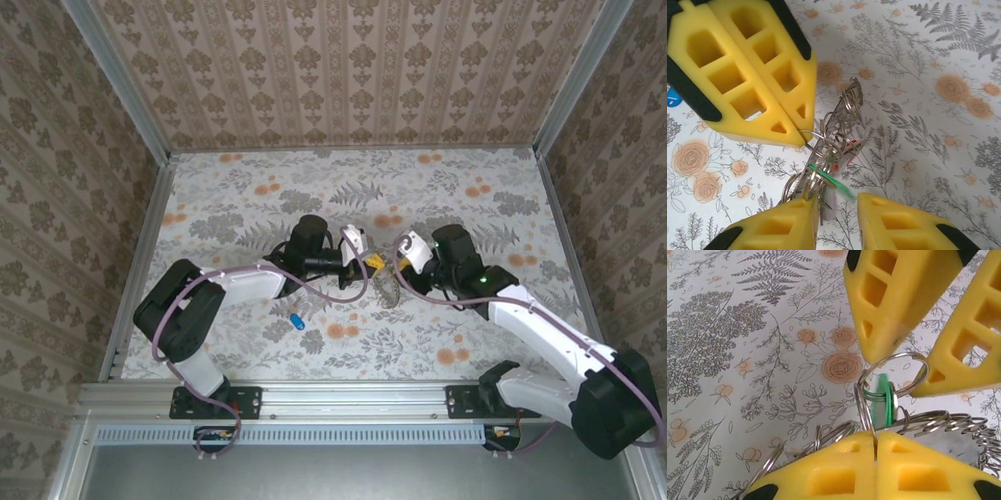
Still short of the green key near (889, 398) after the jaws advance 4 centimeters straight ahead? No.
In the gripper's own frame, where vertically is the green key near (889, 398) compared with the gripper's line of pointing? 0.5 centimeters up.
